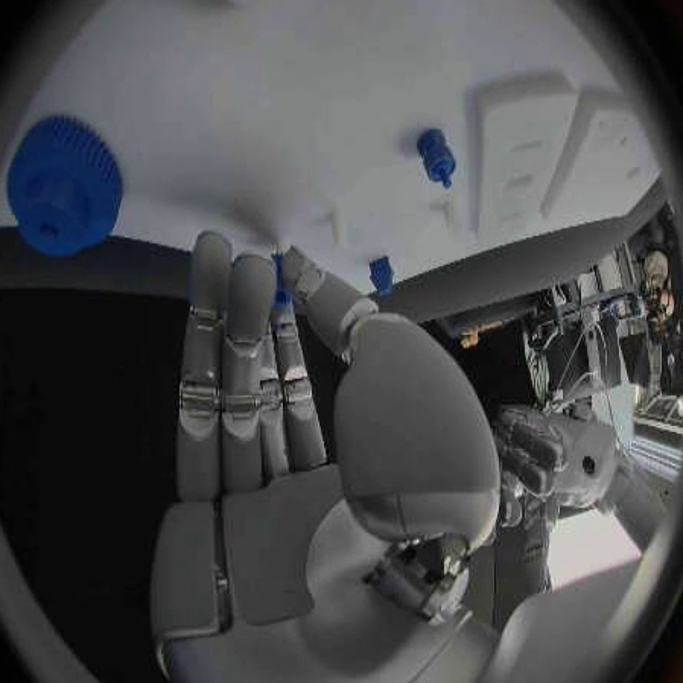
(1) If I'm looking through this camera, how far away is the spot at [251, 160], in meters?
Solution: 0.069 m
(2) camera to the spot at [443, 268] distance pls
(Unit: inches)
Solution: 9.1 in
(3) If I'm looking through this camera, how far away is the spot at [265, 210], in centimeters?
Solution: 9.9 cm
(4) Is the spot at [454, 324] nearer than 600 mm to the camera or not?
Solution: nope
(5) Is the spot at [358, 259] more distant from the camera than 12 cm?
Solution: yep
